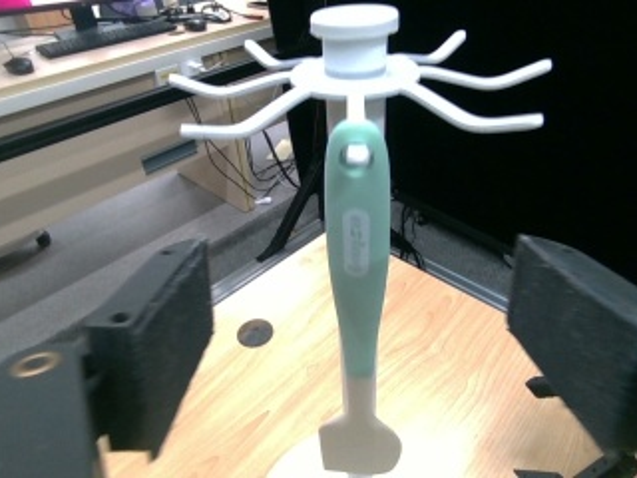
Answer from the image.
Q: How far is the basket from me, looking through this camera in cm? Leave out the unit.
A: No basket in this image
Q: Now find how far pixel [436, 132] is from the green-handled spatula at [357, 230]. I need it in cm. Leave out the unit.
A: 145
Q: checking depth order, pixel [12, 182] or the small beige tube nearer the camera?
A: Small beige tube not found
